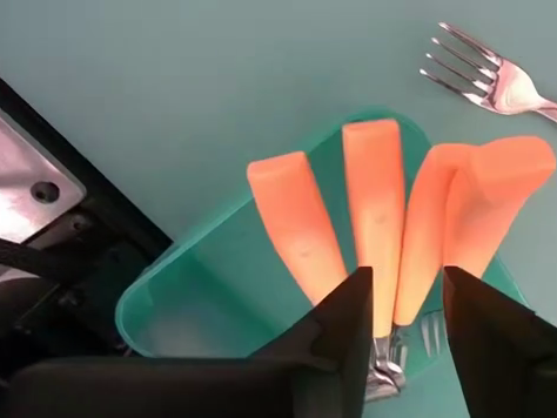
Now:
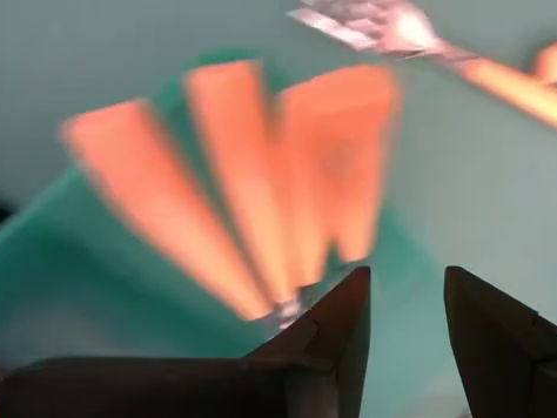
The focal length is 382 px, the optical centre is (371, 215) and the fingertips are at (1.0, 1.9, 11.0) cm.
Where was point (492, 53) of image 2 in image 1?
out of view
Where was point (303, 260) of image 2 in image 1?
[408, 298]
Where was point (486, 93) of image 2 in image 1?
out of view
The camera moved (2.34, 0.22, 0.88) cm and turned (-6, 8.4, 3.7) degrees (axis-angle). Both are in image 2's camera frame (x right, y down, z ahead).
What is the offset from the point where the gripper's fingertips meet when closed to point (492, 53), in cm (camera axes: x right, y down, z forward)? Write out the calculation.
Same point in image 1: out of view, so can't triangulate
Depth by eye ≈ 20.5 cm
Right of the camera ≈ 6.6 cm
Down from the camera ≈ -8.8 cm
From the fingertips = (right, down, depth) − fingertips = (6.6, -8.8, 20.5) − (1.0, 1.9, 11.0) = (5.6, -10.7, 9.5) cm
Is that point where the fingertips would close? no
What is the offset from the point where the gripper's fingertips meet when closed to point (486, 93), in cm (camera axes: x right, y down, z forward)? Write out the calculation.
Same point in image 1: out of view, so can't triangulate
Depth by eye ≈ 21.5 cm
Right of the camera = (x − centre x) × depth / focal length = (486 − 371) × 21.5 / 382 = 6.5 cm
Down from the camera = (y − centre y) × depth / focal length = (93 − 215) × 21.5 / 382 = -6.9 cm
From the fingertips = (right, down, depth) − fingertips = (6.5, -6.9, 21.5) − (1.0, 1.9, 11.0) = (5.5, -8.8, 10.5) cm
Is that point where the fingertips would close? no
